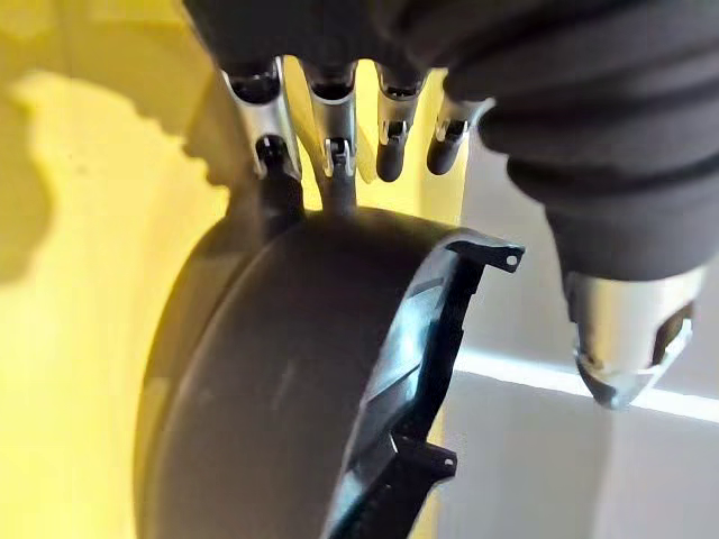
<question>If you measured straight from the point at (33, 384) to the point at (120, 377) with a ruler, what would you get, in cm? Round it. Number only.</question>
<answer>2</answer>
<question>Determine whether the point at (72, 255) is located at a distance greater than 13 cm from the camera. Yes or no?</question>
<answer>No.</answer>
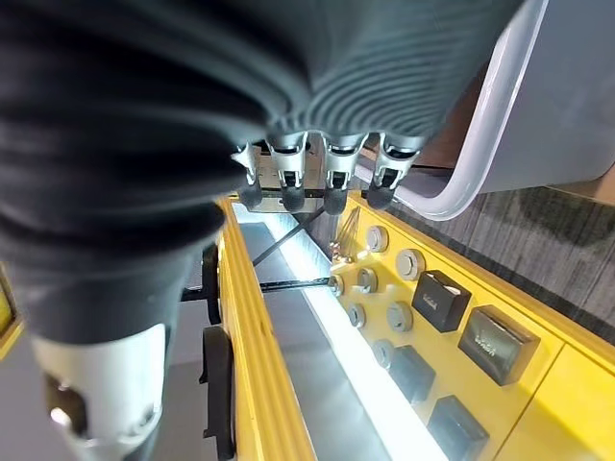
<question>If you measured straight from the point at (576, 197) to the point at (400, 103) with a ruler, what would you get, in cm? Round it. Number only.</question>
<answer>76</answer>
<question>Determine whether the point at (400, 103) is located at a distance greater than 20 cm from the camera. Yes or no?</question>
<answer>No.</answer>
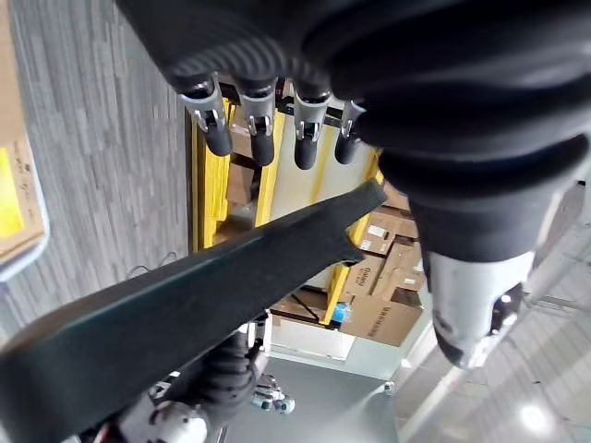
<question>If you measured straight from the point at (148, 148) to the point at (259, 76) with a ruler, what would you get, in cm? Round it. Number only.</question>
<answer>148</answer>
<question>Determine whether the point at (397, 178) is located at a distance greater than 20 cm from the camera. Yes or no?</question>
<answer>No.</answer>
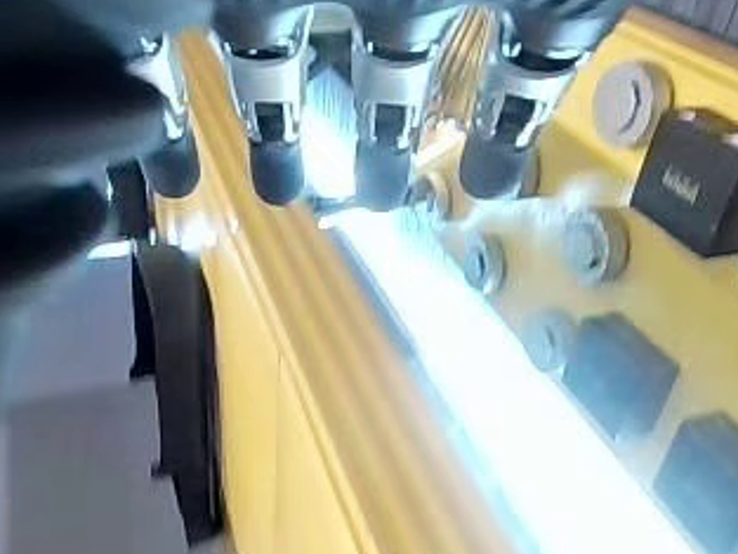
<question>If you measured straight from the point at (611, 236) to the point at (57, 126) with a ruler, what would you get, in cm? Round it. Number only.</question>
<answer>77</answer>
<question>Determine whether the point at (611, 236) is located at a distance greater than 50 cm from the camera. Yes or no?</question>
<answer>Yes.</answer>
